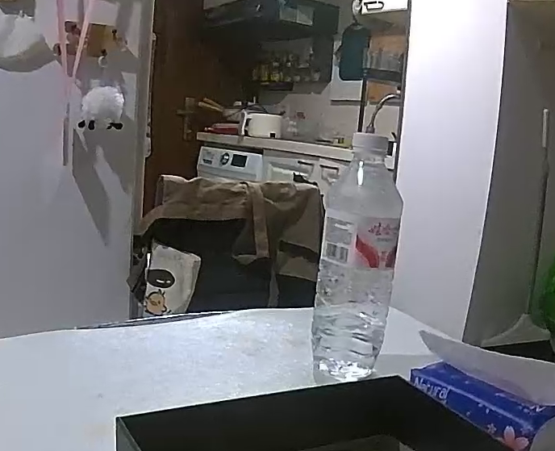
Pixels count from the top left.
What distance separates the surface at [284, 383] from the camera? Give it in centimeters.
Depth: 52cm.
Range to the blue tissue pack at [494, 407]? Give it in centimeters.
About 40cm.
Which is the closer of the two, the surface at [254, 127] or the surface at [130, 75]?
The surface at [130, 75], it seems.
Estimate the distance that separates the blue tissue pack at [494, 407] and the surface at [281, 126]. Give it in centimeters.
Close to 265cm.
